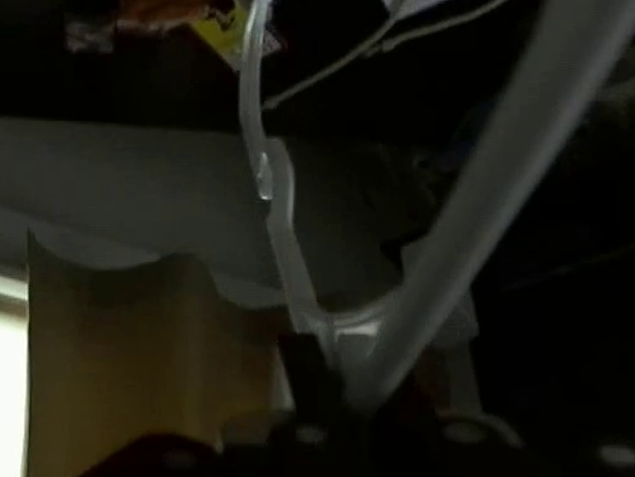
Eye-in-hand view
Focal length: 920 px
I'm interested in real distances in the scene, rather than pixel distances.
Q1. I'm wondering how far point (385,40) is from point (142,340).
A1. 2.1 feet

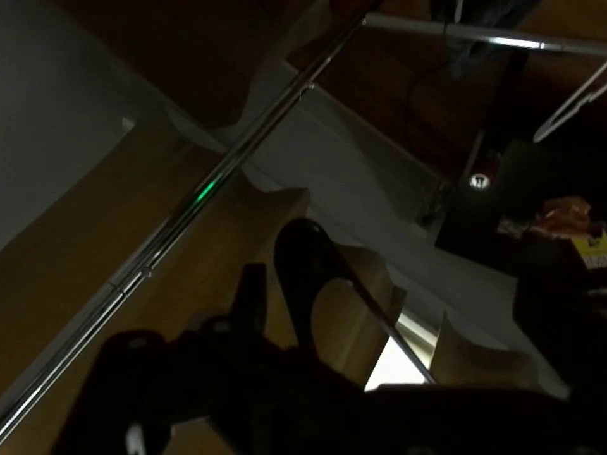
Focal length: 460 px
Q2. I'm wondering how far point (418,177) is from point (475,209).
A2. 1.7 feet

